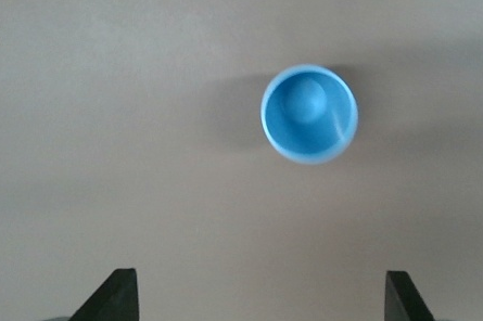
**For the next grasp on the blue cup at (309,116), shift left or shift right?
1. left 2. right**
2.

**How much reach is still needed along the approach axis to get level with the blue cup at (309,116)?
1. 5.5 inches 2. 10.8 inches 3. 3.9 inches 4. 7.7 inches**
2.

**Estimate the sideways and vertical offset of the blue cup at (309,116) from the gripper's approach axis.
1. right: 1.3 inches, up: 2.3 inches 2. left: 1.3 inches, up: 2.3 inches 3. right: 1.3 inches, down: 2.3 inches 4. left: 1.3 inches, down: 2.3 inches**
1.

